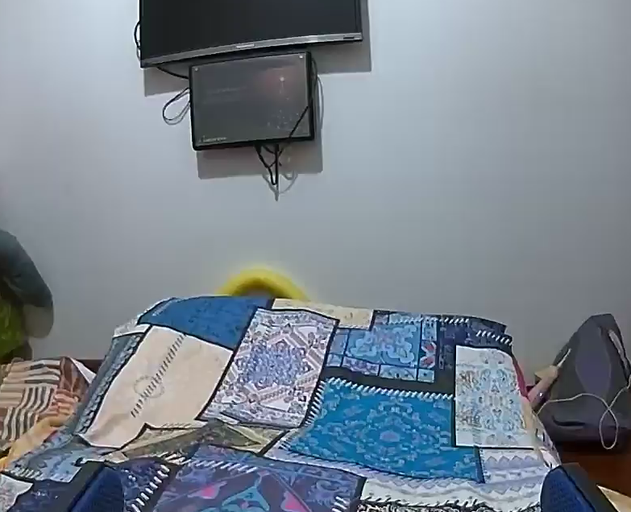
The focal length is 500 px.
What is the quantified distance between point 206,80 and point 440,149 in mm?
752

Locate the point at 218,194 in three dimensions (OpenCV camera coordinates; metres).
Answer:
(-0.315, -0.206, 1.609)

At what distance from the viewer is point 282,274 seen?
1639 mm

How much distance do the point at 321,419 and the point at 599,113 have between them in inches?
53.89

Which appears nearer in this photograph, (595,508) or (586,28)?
(595,508)

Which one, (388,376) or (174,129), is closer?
(388,376)

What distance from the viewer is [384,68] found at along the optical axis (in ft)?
4.828

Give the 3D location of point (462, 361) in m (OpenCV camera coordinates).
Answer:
(0.255, 0.179, 0.824)

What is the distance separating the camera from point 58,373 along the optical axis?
1.101m

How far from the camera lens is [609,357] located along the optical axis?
53.53 inches

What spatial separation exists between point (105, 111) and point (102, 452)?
134.7 centimetres

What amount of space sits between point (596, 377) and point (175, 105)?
63.07 inches

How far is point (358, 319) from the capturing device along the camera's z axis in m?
0.957

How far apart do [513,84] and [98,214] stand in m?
1.460

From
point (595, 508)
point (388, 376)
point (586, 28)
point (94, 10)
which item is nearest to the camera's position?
point (595, 508)

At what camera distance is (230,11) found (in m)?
1.415

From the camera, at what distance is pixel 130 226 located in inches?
65.30

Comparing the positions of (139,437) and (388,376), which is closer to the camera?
(139,437)

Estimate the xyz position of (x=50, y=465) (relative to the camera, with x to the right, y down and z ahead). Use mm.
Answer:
(-340, 252, 525)

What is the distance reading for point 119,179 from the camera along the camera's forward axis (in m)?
1.630

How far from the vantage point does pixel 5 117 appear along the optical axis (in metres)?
1.627

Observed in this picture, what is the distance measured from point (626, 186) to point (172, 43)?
5.093 feet

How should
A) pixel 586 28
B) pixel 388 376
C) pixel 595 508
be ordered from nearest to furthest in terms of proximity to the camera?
1. pixel 595 508
2. pixel 388 376
3. pixel 586 28
